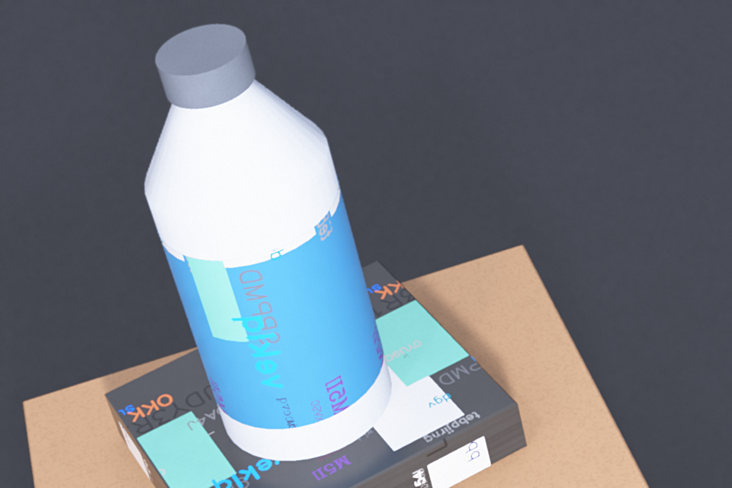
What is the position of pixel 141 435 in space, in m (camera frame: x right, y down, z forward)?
(-0.083, 0.071, 0.745)

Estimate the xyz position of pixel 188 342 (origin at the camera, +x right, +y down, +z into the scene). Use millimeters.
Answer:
(-96, 53, 1095)

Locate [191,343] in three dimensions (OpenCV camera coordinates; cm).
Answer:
(-9.5, 5.4, 109.4)

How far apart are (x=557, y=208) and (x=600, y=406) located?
39.1 centimetres

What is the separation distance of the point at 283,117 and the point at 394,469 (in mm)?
132

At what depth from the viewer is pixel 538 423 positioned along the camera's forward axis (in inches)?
29.05

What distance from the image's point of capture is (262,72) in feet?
4.273

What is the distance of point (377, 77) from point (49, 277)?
0.809 feet

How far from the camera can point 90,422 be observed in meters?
0.793

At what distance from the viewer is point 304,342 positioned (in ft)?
2.252

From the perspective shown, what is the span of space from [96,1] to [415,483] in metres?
0.787

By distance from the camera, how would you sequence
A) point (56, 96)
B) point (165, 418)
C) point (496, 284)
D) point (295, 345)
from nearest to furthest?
point (295, 345), point (165, 418), point (496, 284), point (56, 96)

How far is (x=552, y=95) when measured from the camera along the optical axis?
1.211 metres

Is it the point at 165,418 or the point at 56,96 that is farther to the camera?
the point at 56,96

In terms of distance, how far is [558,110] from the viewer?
1197mm

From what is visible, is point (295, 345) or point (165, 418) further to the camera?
point (165, 418)

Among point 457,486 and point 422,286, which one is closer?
point 457,486

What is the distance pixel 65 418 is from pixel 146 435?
0.065 metres

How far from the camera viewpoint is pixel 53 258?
1.186 metres

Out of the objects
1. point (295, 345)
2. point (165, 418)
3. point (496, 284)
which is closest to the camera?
point (295, 345)

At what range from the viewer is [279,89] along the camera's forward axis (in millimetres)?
1282

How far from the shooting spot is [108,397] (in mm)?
767

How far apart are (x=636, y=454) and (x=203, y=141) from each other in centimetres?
37.6
